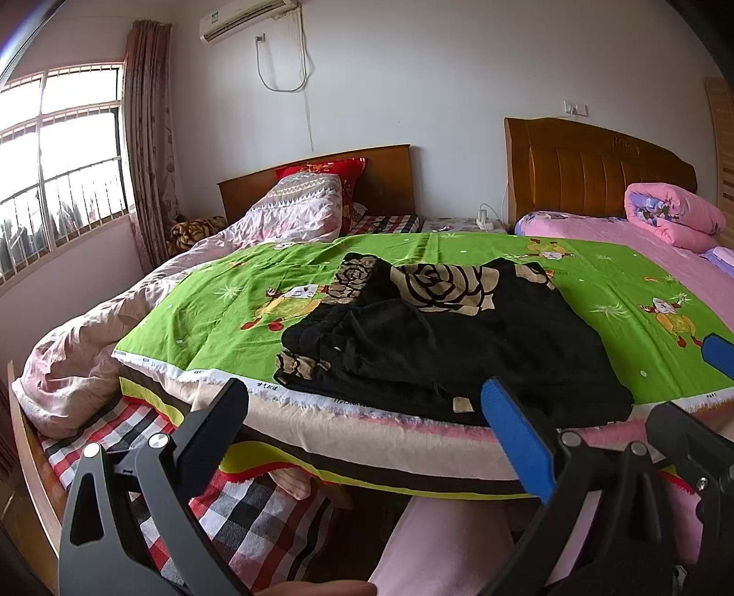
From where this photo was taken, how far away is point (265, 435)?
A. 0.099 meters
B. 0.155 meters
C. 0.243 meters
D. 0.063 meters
C. 0.243 meters
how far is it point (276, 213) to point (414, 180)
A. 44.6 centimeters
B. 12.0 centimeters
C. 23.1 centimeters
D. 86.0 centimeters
D. 86.0 centimeters
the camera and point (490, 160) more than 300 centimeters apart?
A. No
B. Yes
A. No
